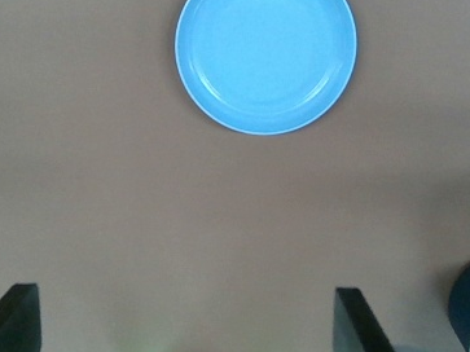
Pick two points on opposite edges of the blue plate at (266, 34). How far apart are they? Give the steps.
Physical size ≈ 19.8 cm
Edge pixels: (175, 44), (356, 44)
Size in pixels = 356 − 175 = 181 px
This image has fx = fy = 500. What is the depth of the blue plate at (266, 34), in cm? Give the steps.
Depth = focal length × physical size ÷ size in pixels = 500 × 19.8 ÷ 181 = 54.7 cm
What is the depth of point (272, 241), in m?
0.633
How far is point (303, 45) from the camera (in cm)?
55.6
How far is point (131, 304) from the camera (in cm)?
66.7
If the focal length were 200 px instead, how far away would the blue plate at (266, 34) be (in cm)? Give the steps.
Depth = focal length × physical size ÷ size in pixels = 200 × 19.8 ÷ 181 = 21.9 cm
